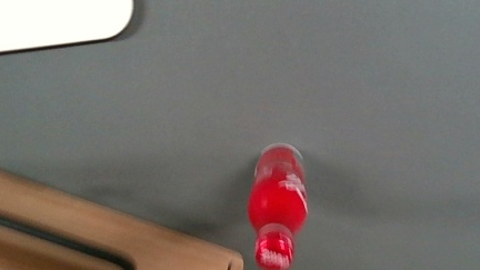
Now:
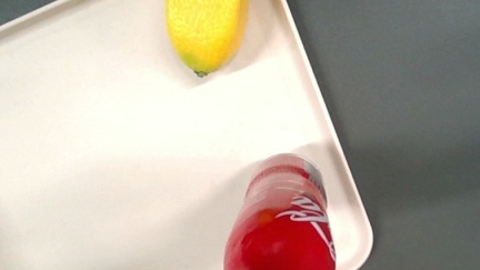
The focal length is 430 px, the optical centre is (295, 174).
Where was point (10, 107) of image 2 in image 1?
out of view
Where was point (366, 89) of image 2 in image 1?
out of view
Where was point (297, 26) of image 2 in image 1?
out of view
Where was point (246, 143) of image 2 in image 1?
out of view
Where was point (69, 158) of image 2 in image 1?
out of view
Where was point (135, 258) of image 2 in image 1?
out of view
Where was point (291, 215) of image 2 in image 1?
out of view
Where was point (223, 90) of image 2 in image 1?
out of view
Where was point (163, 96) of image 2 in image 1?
out of view
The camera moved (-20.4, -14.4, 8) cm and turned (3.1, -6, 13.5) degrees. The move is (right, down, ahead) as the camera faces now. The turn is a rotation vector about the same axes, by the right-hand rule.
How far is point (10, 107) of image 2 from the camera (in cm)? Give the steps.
In image 1: out of view, so can't triangulate
Depth ≈ 30.2 cm
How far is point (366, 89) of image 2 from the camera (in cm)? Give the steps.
In image 1: out of view, so can't triangulate
Depth ≈ 30.4 cm
